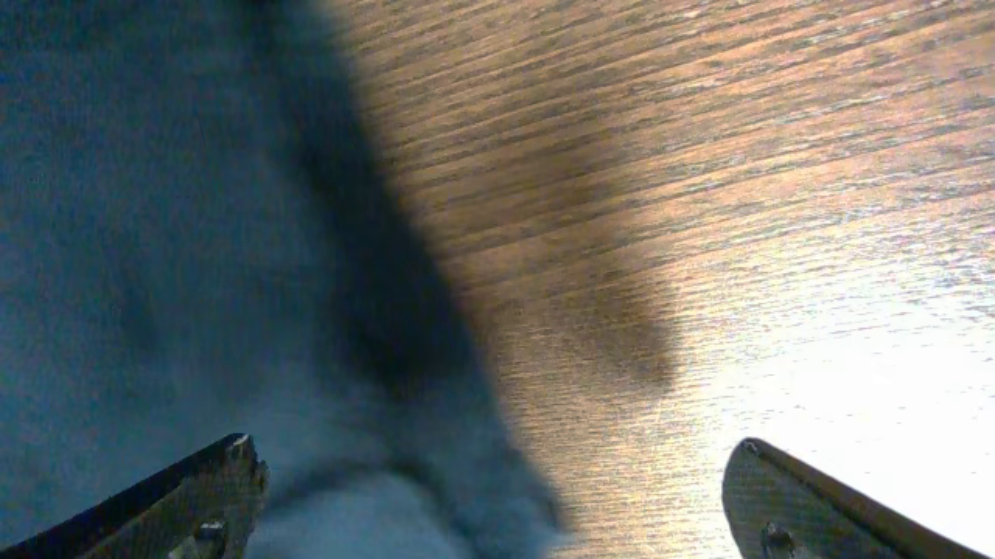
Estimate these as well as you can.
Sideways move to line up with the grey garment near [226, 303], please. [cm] 7.3 cm to the left.
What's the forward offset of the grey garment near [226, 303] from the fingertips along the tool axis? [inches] I'd say 2.0 in.
